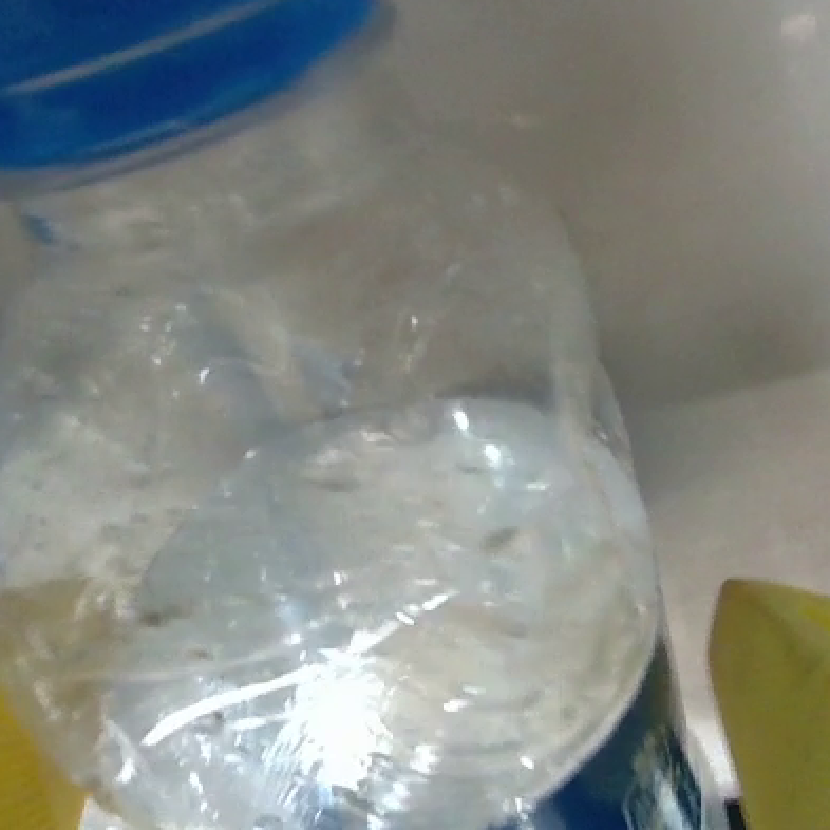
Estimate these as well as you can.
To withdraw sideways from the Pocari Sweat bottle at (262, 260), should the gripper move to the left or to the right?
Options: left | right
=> right
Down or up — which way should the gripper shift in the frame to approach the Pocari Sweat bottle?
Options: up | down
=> up
